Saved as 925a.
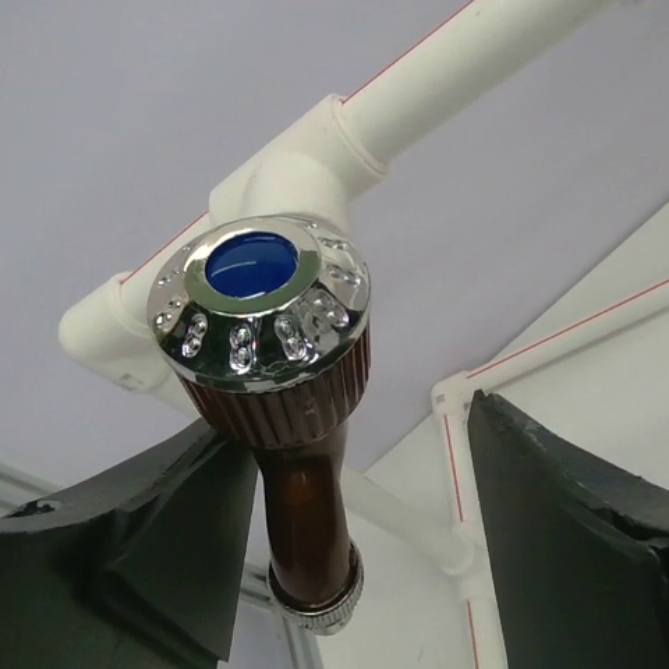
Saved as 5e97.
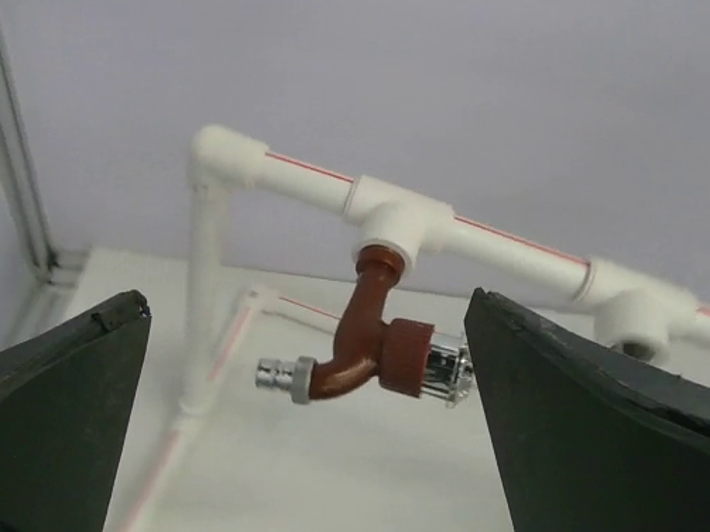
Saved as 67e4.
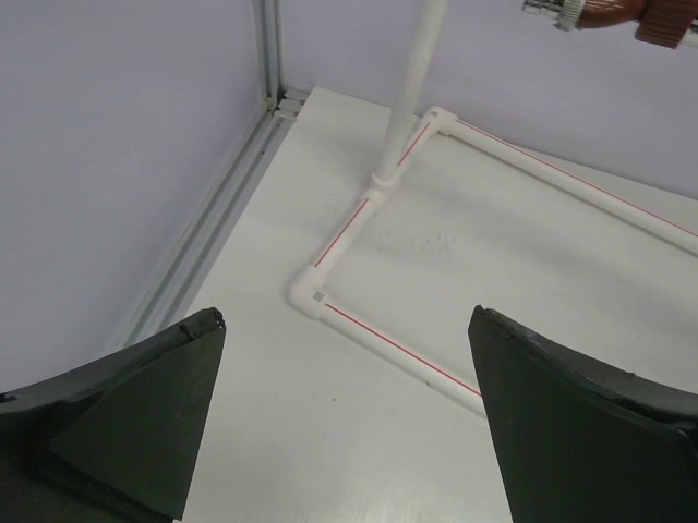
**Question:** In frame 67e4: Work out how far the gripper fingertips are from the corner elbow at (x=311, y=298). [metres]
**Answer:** 0.365 metres

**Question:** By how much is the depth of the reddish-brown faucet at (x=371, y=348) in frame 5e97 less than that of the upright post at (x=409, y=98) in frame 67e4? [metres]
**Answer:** 0.174 metres

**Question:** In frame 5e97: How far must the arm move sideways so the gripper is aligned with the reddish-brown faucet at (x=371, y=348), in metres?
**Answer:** 0.031 metres to the right

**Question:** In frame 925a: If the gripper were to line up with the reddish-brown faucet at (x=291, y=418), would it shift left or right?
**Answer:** left

